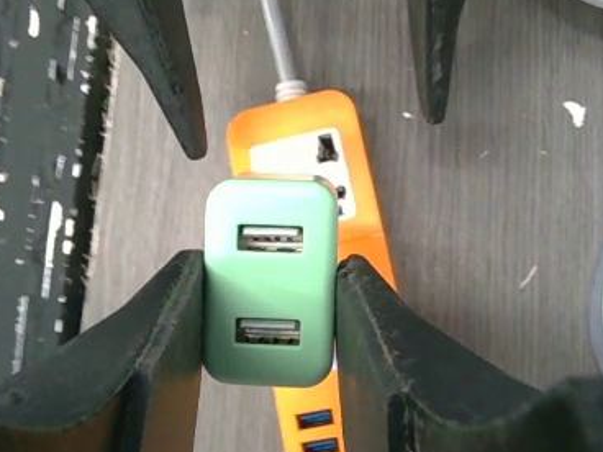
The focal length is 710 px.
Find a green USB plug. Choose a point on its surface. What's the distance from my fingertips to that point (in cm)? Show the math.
Where the fingertips would meet: at (266, 270), depth: about 14.9 cm
Green USB plug: at (272, 215), depth: about 13.4 cm
Forward = object depth - fingertip depth = 13.4 - 14.9 = -1.5 cm
Right of the fingertips: about 0.1 cm
Down from the fingertips: about -1.2 cm
Distance = sqrt(forward^2 + right^2 + down^2) = sqrt((-1.5)^2 + 0.1^2 + (-1.2)^2) = 1.9 cm
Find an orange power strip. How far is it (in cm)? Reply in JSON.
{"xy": [292, 138], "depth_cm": 25.6}
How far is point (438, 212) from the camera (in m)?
0.272
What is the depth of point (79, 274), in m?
0.301
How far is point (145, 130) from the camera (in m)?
0.303
